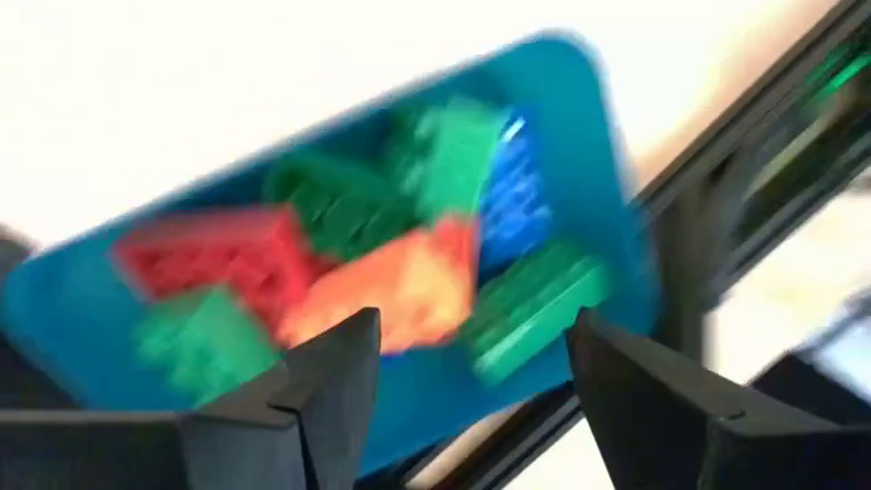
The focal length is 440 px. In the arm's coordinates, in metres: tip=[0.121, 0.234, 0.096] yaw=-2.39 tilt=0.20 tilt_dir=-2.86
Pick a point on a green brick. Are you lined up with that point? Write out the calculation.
Green brick: at (355, 211)
Where the gripper would land: (442, 241)
Gap right in the image ≈ -0.029 m
Gap up in the image ≈ 0.008 m
Image right, in the arm's axes = (cos(yaw), sin(yaw)) = (cos(-2.39), sin(-2.39)) = (-0.731, -0.683)
Image up, in the arm's axes = (-sin(yaw), cos(yaw)) = (0.683, -0.731)
Move = gap right × image right + gap up × image up = -0.029 × (-0.731, -0.683) + 0.008 × (0.683, -0.731) = (0.027, 0.014) m
Goal = tip + move = (0.121, 0.234) + (0.027, 0.014) = (0.148, 0.248) m
Length of the move = √(0.027² + 0.014²) = 0.030 m
Lined up (within 0.02 m)? 0.030 ≥ 0.02, so no
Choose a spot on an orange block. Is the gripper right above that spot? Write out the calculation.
Orange block: at (410, 279)
Where the gripper would land: (442, 241)
Gap right in the image ≈ -0.012 m
Gap up in the image ≈ -0.010 m
Image right, in the arm's axes = (cos(yaw), sin(yaw)) = (cos(-2.39), sin(-2.39)) = (-0.731, -0.683)
Image up, in the arm's axes = (-sin(yaw), cos(yaw)) = (0.683, -0.731)
Move = gap right × image right + gap up × image up = -0.012 × (-0.731, -0.683) + (-0.010) × (0.683, -0.731) = (0.002, 0.016) m
Goal = tip + move = (0.121, 0.234) + (0.002, 0.016) = (0.123, 0.250) m
Length of the move = √(0.002² + 0.016²) = 0.016 m
Lined up (within 0.02 m)? 0.016 < 0.02, so yes
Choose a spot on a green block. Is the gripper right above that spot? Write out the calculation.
Green block: at (534, 298)
Where the gripper would land: (442, 241)
Gap right in the image ≈ 0.039 m
Gap up in the image ≈ -0.031 m
Image right, in the arm's axes = (cos(yaw), sin(yaw)) = (cos(-2.39), sin(-2.39)) = (-0.731, -0.683)
Image up, in the arm's axes = (-sin(yaw), cos(yaw)) = (0.683, -0.731)
Move = gap right × image right + gap up × image up = 0.039 × (-0.731, -0.683) + (-0.031) × (0.683, -0.731) = (-0.050, -0.004) m
Goal = tip + move = (0.121, 0.234) + (-0.050, -0.004) = (0.071, 0.230) m
Length of the move = √((-0.050)² + (-0.004)²) = 0.050 m
Lined up (within 0.02 m)? 0.050 ≥ 0.02, so no
